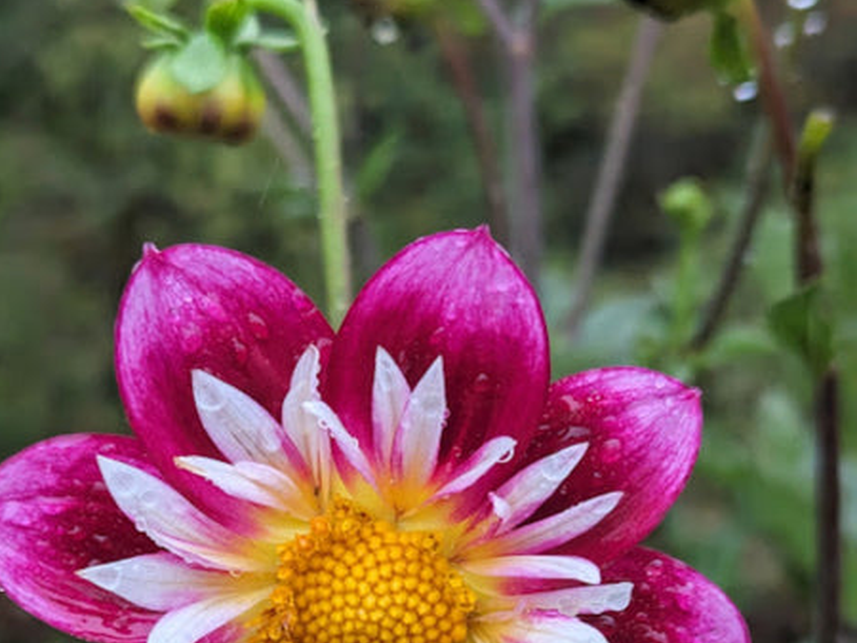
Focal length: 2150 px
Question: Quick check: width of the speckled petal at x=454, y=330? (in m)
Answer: 0.029 meters

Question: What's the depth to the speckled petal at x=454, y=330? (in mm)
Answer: 260 millimeters

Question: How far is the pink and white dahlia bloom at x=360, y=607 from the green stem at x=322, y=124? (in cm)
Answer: 6.3 centimeters

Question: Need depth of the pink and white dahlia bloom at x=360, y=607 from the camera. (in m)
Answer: 0.276 meters

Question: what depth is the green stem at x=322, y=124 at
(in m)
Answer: 0.279 meters

